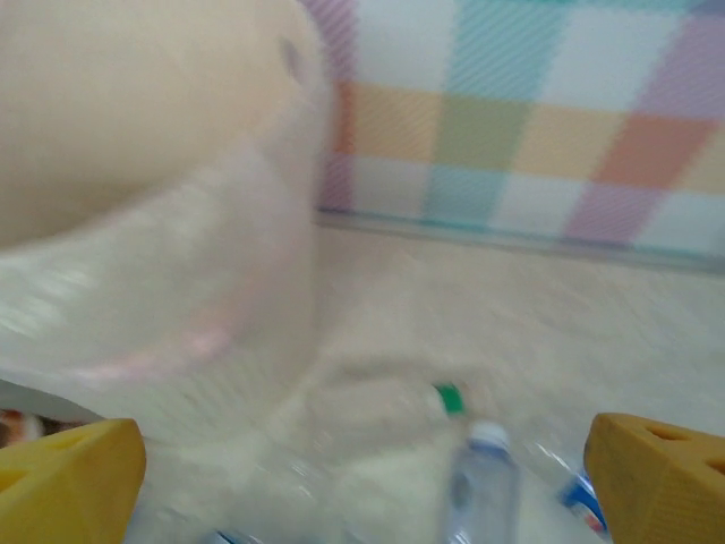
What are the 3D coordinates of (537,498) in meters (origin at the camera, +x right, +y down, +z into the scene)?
(0.154, 0.191, 0.376)

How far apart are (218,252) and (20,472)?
0.11 m

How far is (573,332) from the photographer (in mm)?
468

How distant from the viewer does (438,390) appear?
38.7cm

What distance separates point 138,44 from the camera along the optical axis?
333 mm

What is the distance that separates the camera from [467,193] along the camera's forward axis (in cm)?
52.3

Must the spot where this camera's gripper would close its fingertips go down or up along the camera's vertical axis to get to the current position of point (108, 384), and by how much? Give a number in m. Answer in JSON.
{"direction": "down", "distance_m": 0.020}

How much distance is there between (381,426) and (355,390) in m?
0.04

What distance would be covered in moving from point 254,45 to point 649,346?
469 mm

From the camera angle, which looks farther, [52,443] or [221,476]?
[221,476]

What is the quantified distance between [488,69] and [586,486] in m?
0.36

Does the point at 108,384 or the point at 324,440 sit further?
the point at 324,440

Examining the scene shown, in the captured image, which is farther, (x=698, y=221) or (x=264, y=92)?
(x=698, y=221)

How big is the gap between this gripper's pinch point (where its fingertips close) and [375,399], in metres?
0.34

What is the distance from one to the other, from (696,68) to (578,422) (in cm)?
32.8

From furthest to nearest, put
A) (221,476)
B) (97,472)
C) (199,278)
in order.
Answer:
1. (221,476)
2. (199,278)
3. (97,472)

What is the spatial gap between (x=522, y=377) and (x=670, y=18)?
0.33 metres

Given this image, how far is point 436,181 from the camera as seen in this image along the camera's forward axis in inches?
20.33

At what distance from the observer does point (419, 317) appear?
18.73 inches

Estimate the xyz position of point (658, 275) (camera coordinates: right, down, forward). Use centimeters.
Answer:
(35.1, 0.3, 51.3)

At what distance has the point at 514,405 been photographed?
42.2 centimetres

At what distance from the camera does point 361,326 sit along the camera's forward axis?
468 millimetres

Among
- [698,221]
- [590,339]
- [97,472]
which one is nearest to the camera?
[97,472]

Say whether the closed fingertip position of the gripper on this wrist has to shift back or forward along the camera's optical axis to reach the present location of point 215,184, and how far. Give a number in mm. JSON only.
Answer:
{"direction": "forward", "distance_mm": 68}

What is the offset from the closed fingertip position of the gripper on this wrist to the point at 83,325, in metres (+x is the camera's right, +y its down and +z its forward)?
(-0.101, -0.016, 0.068)

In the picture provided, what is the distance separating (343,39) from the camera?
1.317 ft

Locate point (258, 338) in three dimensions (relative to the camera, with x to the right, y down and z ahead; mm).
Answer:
(-61, 40, 274)
